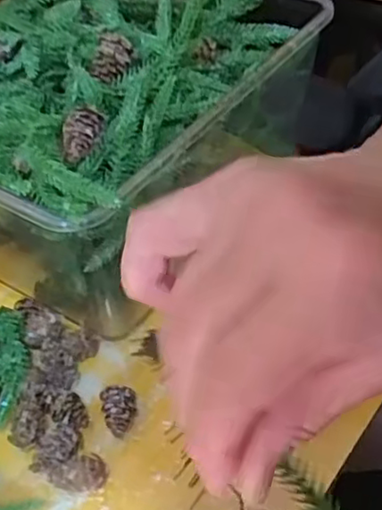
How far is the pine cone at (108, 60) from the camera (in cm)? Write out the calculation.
Edges: (121, 34), (104, 82)
Actual size ≈ 3.3 cm
Size in pixels = √((121 - 104)² + (82 - 34)²) = 51 px
Focal length ≈ 660 px
Depth = focal length · actual size / size in pixels = 660 · 3.3 / 51 = 42.7 cm
